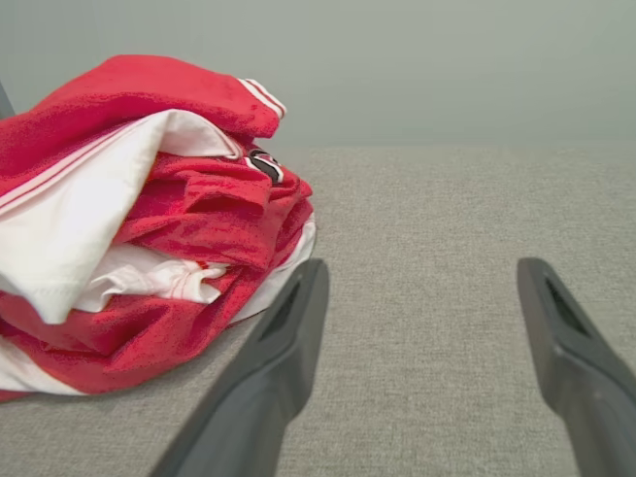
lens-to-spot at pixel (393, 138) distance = 27.9 inches
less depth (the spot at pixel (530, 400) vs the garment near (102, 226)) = the spot at pixel (530, 400)
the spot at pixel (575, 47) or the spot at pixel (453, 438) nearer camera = the spot at pixel (453, 438)
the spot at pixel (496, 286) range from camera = 9.6 inches
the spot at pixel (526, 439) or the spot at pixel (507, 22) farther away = the spot at pixel (507, 22)
